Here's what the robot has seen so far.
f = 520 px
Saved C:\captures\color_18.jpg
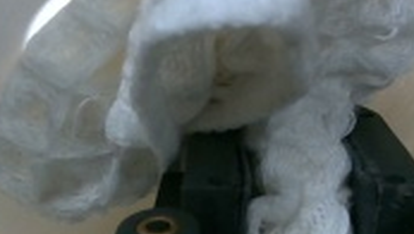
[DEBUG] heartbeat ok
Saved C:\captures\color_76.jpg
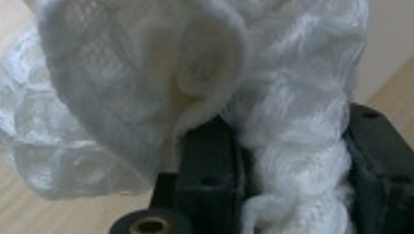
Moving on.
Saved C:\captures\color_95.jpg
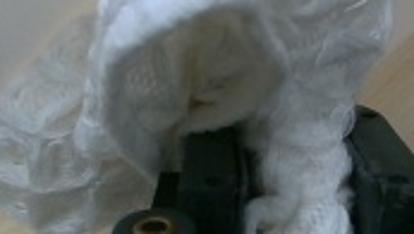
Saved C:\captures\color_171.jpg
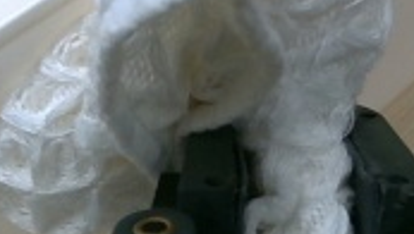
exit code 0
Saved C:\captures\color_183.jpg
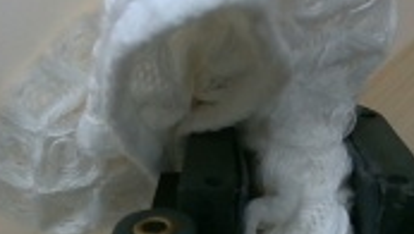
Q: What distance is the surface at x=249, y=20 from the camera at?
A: 0.076 m
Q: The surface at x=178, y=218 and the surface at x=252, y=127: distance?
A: 0.024 m
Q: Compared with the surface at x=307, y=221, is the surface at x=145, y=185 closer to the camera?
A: No
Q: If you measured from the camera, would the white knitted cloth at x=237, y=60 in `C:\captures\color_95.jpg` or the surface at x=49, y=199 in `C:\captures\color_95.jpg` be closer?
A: The white knitted cloth at x=237, y=60 in `C:\captures\color_95.jpg`
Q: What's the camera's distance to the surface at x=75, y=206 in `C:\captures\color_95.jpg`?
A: 0.110 m
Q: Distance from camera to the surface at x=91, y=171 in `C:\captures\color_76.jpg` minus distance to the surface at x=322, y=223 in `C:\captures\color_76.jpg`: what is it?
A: 0.024 m
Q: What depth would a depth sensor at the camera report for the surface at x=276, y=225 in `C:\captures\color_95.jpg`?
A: 0.082 m
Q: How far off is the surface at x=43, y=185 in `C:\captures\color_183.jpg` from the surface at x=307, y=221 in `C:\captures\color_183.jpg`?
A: 0.049 m
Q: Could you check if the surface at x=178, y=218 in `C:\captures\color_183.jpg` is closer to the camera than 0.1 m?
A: Yes
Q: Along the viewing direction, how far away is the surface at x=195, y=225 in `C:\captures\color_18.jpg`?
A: 0.072 m
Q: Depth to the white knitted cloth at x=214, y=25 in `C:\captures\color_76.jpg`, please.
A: 0.079 m
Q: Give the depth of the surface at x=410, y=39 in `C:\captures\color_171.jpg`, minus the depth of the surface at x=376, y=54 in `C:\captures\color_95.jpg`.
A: 0.108 m
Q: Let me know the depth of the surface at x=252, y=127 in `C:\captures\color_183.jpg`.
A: 0.090 m
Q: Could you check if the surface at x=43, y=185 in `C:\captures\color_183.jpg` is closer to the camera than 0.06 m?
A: No
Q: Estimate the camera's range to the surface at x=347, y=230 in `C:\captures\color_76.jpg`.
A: 0.080 m
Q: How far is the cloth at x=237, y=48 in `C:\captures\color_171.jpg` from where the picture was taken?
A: 0.081 m
